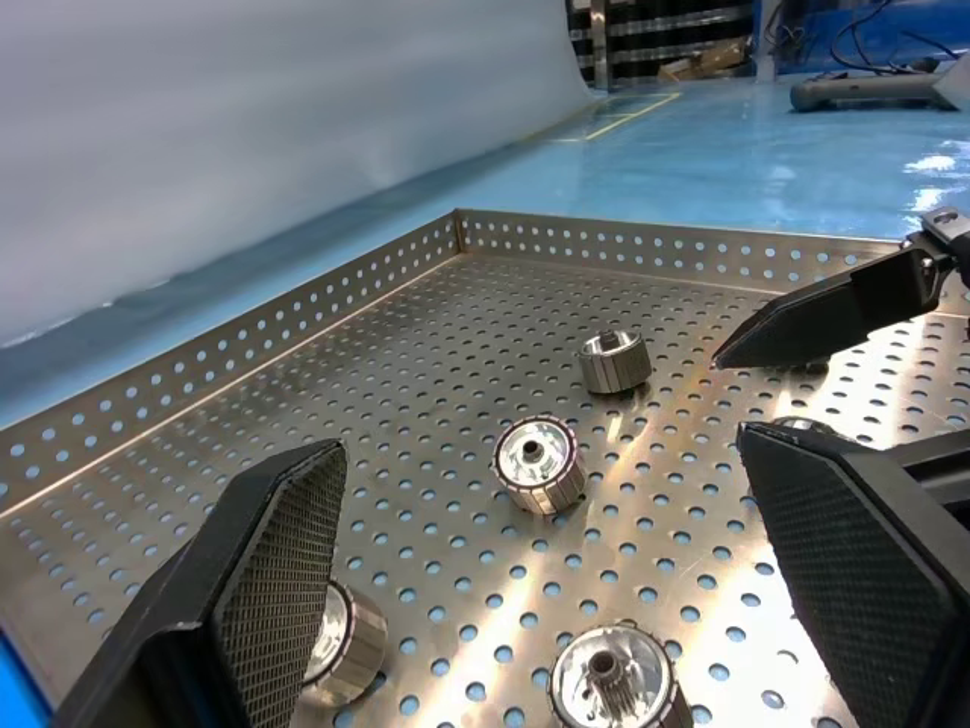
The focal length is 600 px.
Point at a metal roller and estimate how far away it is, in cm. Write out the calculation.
Position in the image: (614, 360)
Opposite edges: (582, 369), (645, 352)
Size in pixels = sqrt((645 - 582)^2 + (369 - 352)^2) = 65 px
Actual size: about 3.3 cm
Distance = focal length * actual size / size in pixels = 600 * 3.3 / 65 = 30.5 cm
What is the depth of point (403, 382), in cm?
34.9
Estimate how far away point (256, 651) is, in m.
0.068
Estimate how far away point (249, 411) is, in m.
0.346
